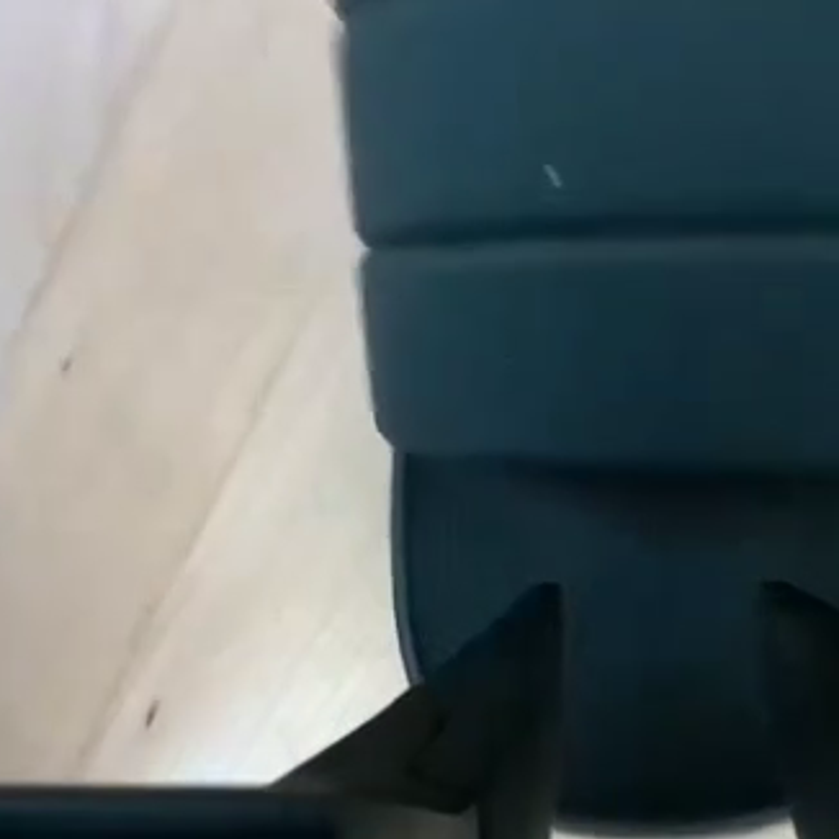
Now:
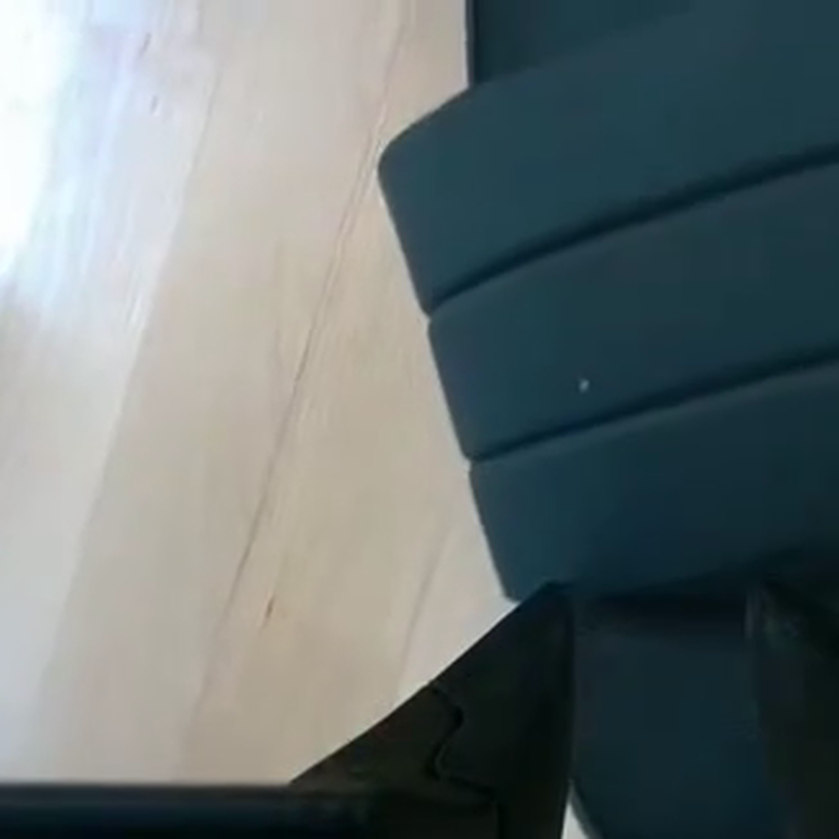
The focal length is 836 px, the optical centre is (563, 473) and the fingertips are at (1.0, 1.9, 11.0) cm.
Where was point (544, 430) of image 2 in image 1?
[482, 228]
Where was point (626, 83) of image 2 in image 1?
out of view
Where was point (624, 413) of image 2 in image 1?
[598, 226]
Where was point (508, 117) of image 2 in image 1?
out of view
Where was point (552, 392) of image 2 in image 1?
[504, 182]
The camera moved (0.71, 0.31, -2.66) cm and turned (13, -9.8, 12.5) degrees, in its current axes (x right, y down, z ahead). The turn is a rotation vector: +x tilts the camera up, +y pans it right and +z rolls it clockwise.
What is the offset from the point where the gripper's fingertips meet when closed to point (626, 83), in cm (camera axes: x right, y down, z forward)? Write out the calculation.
In image 1: out of view, so can't triangulate
Depth ≈ 10.7 cm
Right of the camera = (x - centre x) * depth / focal length = (626 - 563) * 10.7 / 836 = 0.8 cm
Down from the camera = (y - centre y) * depth / focal length = (83 - 473) * 10.7 / 836 = -5.0 cm
From the fingertips = (right, down, depth) - fingertips = (0.8, -5.0, 10.7) - (1.0, 1.9, 11.0) = (-0.2, -6.9, -0.3) cm
Between the fingers? no
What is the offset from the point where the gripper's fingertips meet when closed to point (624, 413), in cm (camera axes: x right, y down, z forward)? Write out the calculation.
In image 1: (598, 226)
Lens distortion: small
Without the rotation = (598, 226) rotated by (-13, 9.8, -12.5) degrees = (706, 402)
Disparity in x = 706 - 624 = 82 px
Pixels from centre = 706 - 563 = 143 px
Depth = (focal length * move right - pixels from centre * move ahead) / disparity = (836 * 0.71 - 143 * (-2.66)) / 82 = (593.56 - (-380.38)) / 82 = 973.94 / 82 = 11.9 cm
Right of the camera = (x - centre x) * depth / focal length = (624 - 563) * 11.9 / 836 = 0.9 cm
Down from the camera = (y - centre y) * depth / focal length = (413 - 473) * 11.9 / 836 = -0.9 cm
From the fingertips = (right, down, depth) - fingertips = (0.9, -0.9, 11.9) - (1.0, 1.9, 11.0) = (-0.1, -2.8, 0.9) cm
Between the fingers? no
